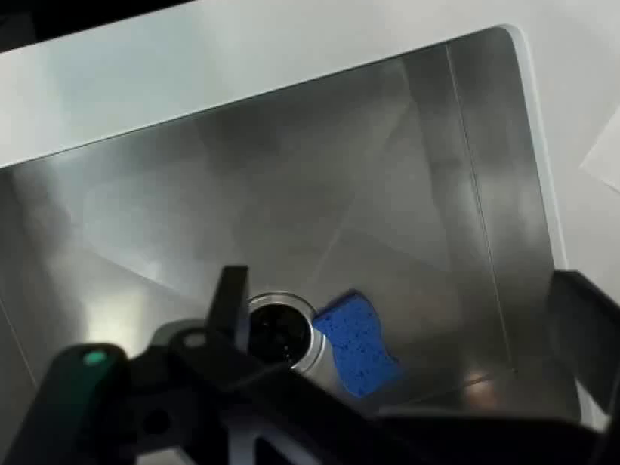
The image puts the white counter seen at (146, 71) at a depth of 42.6 cm.
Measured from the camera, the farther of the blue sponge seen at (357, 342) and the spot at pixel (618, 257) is the blue sponge seen at (357, 342).
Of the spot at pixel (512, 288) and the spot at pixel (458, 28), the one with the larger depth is the spot at pixel (512, 288).
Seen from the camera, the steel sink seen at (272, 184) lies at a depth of 63.4 cm.
